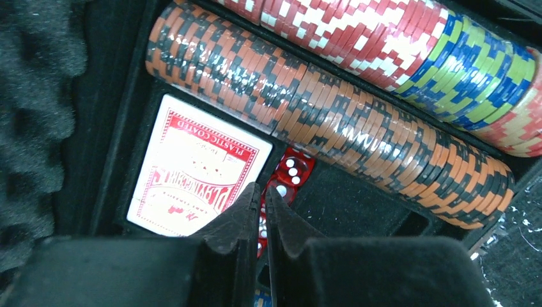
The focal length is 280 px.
**Question:** How far is the surface at (x=412, y=208) away from the surface at (x=356, y=162)?
A. 2.0 centimeters
B. 5.4 centimeters
C. 3.2 centimeters
D. 1.2 centimeters
**Answer:** B.

**Question:** How far is the surface at (x=412, y=208) from where the picture was taken?
A. 15.3 centimeters
B. 7.5 centimeters
C. 3.7 centimeters
**Answer:** A.

**Question:** Distance of the surface at (x=297, y=31) from the lens?
A. 11.5 centimeters
B. 5.3 centimeters
C. 1.1 centimeters
D. 2.4 centimeters
**Answer:** A.

**Question:** Tell me the distance from the viewpoint to the surface at (x=362, y=57).
A. 11.4 centimeters
B. 2.7 centimeters
C. 5.5 centimeters
**Answer:** A.

